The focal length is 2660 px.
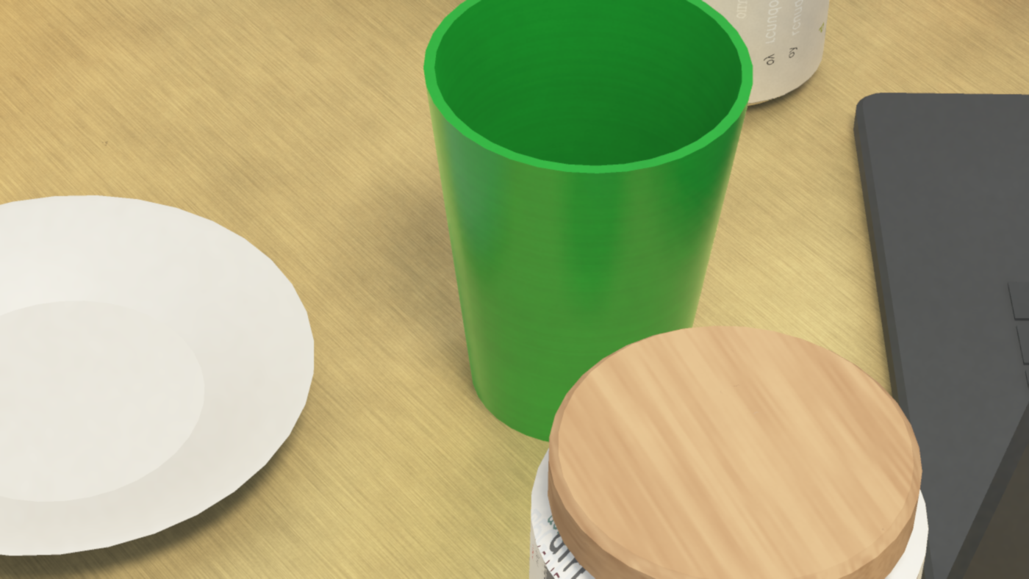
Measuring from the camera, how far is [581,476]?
0.567 meters

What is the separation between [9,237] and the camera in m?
0.811

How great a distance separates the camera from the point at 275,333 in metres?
0.781

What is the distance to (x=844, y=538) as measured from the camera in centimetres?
55.5

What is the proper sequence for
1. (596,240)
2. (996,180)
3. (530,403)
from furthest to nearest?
(996,180)
(530,403)
(596,240)

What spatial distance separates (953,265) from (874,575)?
269 mm

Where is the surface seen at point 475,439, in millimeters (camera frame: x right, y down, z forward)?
(-11, 44, 771)

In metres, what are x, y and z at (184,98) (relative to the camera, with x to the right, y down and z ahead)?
(-0.110, -0.064, 0.885)

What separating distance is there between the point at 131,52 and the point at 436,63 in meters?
0.214

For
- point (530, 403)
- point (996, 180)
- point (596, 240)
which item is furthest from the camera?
point (996, 180)

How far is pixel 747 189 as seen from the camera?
85.5 centimetres

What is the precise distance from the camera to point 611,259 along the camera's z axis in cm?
70.9

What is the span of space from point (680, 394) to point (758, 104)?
0.317 metres

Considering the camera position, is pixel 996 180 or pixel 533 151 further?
pixel 996 180

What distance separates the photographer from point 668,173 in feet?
2.264

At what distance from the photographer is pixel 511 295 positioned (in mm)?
728

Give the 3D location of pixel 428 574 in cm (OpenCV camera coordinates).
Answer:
(-2.4, 7.8, 73.3)

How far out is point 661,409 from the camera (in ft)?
1.909

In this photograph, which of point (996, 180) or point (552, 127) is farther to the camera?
point (996, 180)

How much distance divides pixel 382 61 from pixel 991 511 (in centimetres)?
34.1

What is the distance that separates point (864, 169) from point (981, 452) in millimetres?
128

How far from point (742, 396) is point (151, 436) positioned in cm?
23.8
